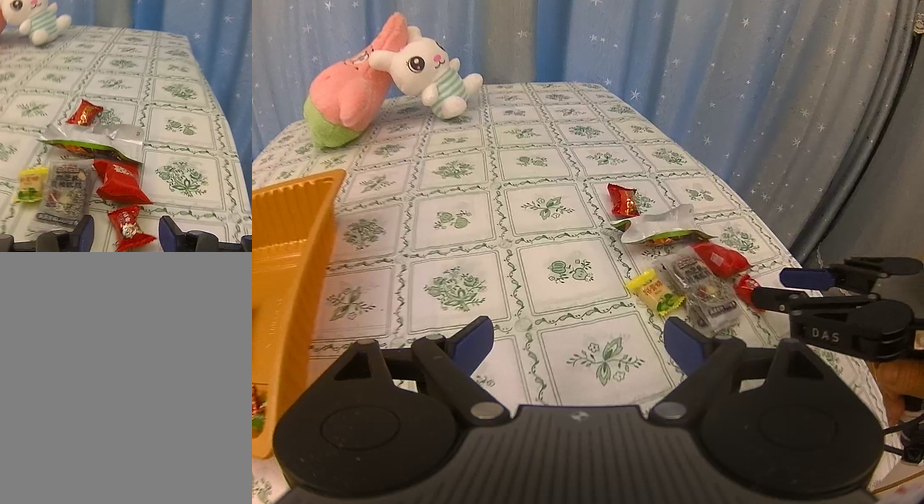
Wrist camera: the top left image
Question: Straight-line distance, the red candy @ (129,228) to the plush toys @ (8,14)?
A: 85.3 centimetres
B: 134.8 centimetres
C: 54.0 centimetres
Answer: C

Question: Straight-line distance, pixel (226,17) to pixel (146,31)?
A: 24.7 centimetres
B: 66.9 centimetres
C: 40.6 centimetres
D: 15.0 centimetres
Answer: A

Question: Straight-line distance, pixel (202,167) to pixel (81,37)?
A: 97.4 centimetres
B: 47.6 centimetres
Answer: B

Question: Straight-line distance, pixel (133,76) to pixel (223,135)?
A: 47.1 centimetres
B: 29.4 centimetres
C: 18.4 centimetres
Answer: C

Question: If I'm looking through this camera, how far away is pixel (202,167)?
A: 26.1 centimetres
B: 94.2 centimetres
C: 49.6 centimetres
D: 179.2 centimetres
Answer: A

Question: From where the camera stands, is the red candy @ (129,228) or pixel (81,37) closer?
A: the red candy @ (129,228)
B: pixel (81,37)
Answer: A

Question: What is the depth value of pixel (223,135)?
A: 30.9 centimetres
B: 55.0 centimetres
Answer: A

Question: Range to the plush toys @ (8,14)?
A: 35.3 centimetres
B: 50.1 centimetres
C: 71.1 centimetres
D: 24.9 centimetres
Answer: B

